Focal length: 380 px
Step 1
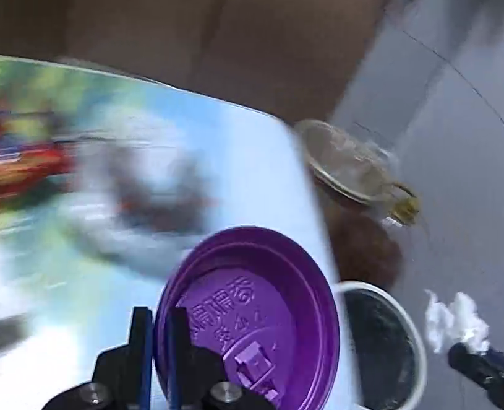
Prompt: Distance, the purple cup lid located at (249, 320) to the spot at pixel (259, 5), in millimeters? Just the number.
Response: 1039

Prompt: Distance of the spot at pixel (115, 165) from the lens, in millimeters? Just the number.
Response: 313

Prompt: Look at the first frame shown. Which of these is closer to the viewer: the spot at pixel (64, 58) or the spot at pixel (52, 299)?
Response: spot at pixel (52, 299)

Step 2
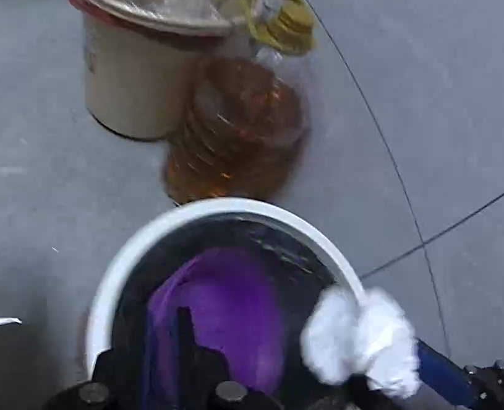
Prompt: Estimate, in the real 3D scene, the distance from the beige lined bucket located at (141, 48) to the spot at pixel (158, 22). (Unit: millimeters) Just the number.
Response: 54

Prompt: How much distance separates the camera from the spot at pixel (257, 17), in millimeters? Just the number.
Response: 380

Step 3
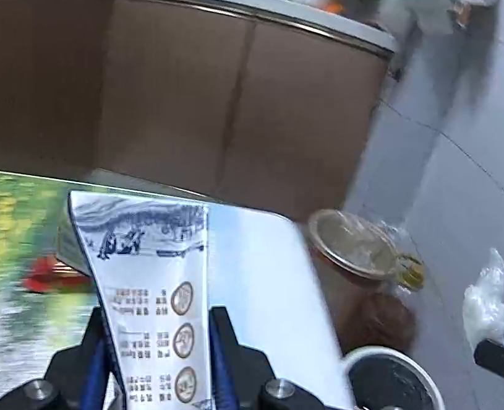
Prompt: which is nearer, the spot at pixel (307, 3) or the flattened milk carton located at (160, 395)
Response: flattened milk carton located at (160, 395)

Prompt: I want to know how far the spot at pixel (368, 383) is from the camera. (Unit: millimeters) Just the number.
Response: 699

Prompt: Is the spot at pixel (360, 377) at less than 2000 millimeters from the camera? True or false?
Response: True.

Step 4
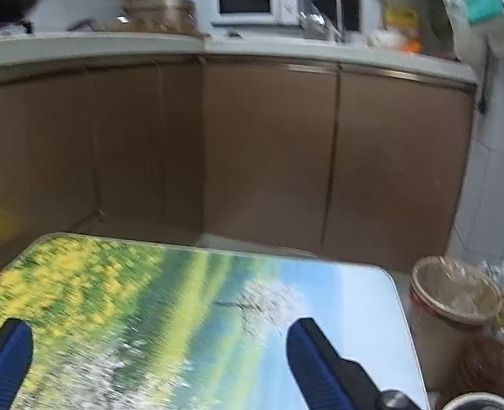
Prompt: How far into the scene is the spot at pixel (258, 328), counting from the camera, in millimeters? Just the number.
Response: 437

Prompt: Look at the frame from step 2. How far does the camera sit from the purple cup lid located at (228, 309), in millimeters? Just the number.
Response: 140

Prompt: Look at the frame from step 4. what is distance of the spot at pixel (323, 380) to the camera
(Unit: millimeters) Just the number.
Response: 88

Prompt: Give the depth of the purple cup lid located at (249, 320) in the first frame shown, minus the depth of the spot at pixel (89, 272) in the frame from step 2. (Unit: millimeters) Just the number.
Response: -353

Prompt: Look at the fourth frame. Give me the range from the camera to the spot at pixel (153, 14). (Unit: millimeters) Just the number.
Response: 1462

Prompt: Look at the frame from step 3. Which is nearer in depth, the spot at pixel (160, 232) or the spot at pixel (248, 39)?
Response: spot at pixel (160, 232)

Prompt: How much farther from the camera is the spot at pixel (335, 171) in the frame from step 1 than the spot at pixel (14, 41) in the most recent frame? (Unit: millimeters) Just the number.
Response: 505

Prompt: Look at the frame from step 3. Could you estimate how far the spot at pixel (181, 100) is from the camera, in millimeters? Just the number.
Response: 1183

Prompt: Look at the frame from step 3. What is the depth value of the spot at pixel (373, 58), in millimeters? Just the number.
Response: 1091

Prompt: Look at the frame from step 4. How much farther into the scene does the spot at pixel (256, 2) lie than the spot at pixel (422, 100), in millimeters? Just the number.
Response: 499

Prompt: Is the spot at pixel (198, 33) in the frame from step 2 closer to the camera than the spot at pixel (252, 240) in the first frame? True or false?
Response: False.

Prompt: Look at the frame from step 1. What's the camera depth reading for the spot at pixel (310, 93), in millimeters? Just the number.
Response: 1169

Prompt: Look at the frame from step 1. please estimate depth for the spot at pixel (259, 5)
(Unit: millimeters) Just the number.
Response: 980

